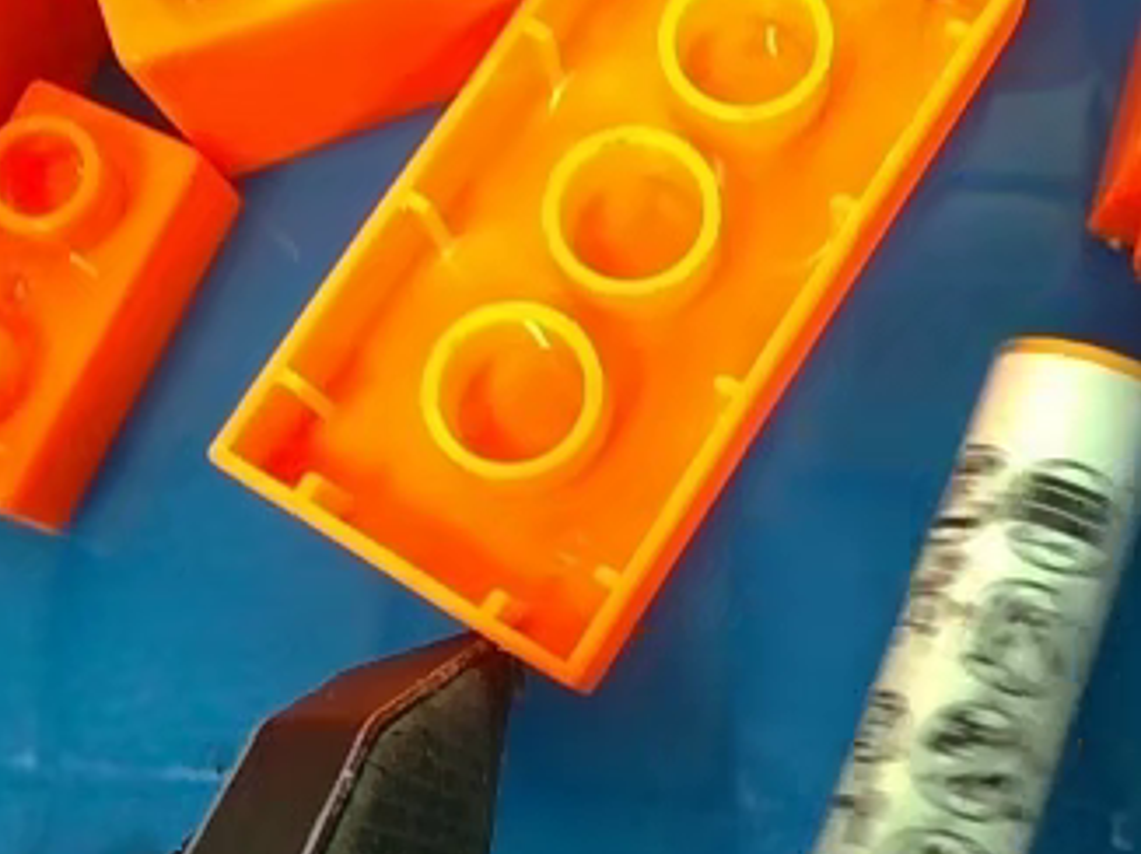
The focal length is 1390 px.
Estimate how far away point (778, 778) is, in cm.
10.5
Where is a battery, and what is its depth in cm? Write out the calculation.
Position in the image: (971, 708)
Edges: (891, 644), (1075, 710)
Size in the image = sqrt((1075 - 891)^2 + (710 - 644)^2) = 195 px
Physical size ≈ 1.3 cm
Distance = focal length * physical size / size in the image = 1390 * 1.3 / 195 = 9.3 cm
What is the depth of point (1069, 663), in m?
0.094
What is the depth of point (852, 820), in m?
0.094
